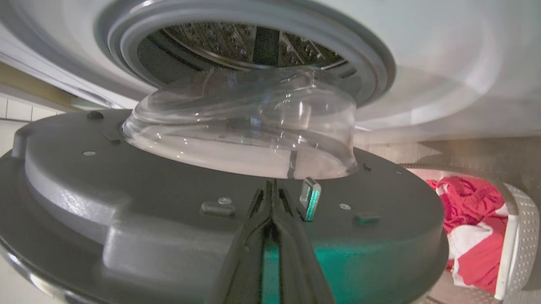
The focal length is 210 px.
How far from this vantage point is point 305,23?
5.40 inches

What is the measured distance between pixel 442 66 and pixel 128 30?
0.27m

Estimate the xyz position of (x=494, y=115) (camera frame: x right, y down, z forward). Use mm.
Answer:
(282, -48, 246)

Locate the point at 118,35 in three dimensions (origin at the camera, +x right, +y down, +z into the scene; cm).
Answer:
(-12.9, -10.1, 16.9)

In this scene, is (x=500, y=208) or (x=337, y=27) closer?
(x=337, y=27)

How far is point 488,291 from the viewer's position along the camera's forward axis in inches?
12.18

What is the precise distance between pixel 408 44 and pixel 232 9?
13.2 cm

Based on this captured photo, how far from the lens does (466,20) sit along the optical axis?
11.6 centimetres

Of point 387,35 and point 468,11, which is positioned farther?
point 387,35

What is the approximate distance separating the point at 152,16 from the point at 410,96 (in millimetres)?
284

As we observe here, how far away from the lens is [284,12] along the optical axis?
5.15 inches

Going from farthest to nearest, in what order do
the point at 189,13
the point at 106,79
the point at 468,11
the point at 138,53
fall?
1. the point at 106,79
2. the point at 138,53
3. the point at 189,13
4. the point at 468,11

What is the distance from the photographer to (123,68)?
0.776ft

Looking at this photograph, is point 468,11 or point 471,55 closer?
point 468,11

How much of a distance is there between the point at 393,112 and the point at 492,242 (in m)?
0.27

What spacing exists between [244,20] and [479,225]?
1.552ft

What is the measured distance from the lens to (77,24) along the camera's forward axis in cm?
15.8

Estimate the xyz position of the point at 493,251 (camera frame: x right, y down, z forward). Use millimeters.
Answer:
(359, 158, 311)

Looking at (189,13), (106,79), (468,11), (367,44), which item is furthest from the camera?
(106,79)

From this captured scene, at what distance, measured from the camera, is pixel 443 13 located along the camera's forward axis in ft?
0.38

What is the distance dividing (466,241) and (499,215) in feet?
0.23

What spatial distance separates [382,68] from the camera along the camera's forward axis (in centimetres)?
19.1

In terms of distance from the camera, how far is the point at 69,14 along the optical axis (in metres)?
0.15
